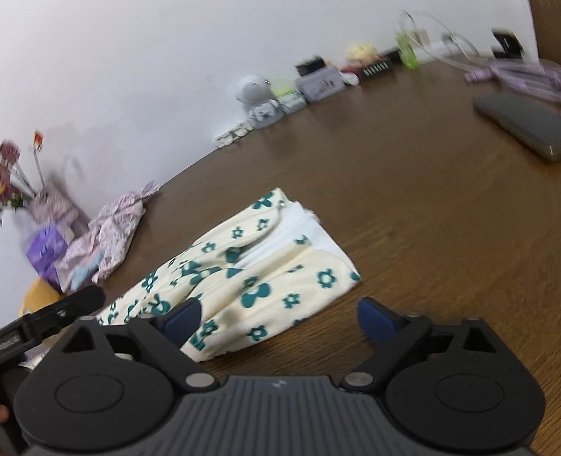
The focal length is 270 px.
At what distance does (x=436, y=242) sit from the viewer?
0.550 ft

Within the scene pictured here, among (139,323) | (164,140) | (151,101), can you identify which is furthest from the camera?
(164,140)

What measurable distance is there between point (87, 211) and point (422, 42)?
42.53 inches

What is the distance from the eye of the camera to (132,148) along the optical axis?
655 millimetres

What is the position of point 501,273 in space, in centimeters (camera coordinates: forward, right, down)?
(12.3, 13.5, 2.7)

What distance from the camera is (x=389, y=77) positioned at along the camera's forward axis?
1.680ft

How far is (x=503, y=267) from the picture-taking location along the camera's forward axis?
124mm

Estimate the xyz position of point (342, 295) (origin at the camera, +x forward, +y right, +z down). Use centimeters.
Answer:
(17.5, 4.2, 4.5)

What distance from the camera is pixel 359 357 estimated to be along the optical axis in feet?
0.45

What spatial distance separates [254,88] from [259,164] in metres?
0.26

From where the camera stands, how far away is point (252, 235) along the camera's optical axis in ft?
0.80

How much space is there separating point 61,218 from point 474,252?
0.89 meters

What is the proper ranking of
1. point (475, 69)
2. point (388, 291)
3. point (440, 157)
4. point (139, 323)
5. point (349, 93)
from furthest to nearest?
point (349, 93) > point (475, 69) > point (440, 157) > point (388, 291) > point (139, 323)

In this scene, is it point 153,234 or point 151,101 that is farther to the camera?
point 151,101

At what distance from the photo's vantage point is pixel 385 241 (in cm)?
19.2

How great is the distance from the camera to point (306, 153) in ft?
1.26

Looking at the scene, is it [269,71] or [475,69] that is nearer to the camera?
[475,69]

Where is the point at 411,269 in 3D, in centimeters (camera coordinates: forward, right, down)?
(16.3, 8.6, 2.7)

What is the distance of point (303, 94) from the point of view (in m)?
0.61

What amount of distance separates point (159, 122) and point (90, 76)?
26.2 cm

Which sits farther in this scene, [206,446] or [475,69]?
[475,69]

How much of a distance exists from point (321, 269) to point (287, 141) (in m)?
0.34

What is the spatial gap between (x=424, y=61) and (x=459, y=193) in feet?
1.79
